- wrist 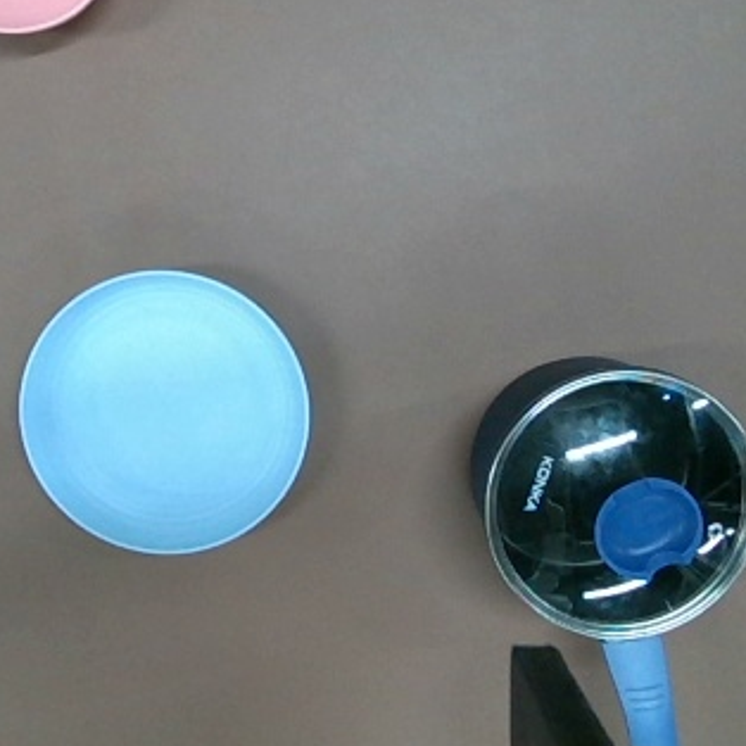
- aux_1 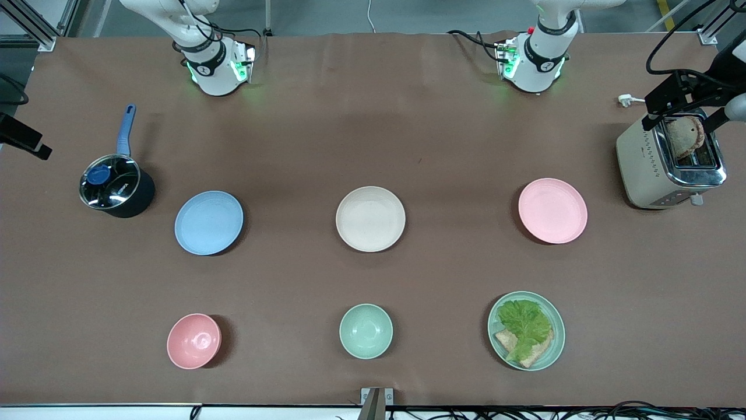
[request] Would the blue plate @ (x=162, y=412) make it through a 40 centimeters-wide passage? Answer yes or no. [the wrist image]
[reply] Yes.
